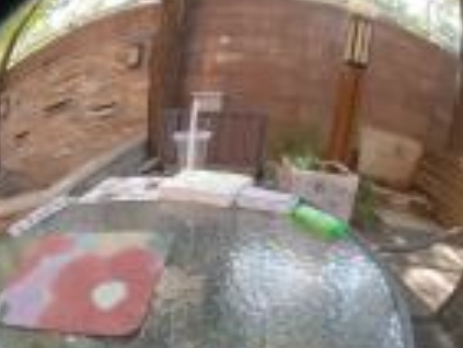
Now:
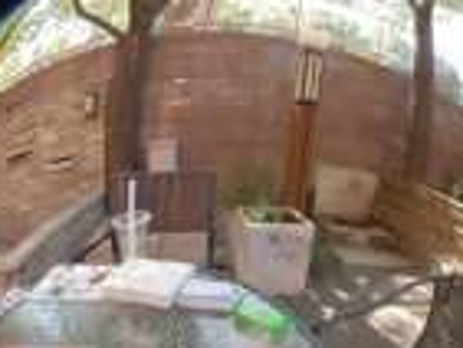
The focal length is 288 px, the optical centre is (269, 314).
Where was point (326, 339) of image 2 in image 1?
hidden
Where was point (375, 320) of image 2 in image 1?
[411, 279]
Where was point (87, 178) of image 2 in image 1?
[129, 125]
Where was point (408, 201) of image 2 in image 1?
[450, 173]
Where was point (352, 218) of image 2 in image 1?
[395, 182]
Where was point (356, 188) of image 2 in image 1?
[399, 154]
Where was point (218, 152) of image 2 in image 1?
[264, 105]
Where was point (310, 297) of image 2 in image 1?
hidden
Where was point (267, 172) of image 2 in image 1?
[312, 128]
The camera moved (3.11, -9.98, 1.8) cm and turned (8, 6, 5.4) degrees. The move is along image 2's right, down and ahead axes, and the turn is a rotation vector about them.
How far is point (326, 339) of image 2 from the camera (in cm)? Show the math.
Match in image 1: hidden, so can't triangulate
Depth by eye ≈ 163.0 cm
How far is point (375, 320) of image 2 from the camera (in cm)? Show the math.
Match in image 1: (411, 279)
Lens distortion: too large to triangulate
Depth by eye ≈ 186.3 cm
